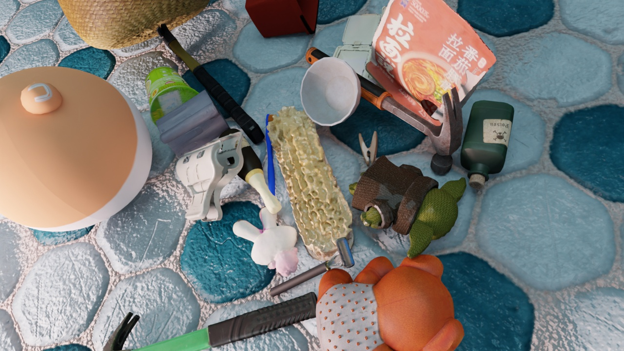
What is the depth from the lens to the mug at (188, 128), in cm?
77.7
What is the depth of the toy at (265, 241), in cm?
67.0
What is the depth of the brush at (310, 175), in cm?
69.9
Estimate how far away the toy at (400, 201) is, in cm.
63.1
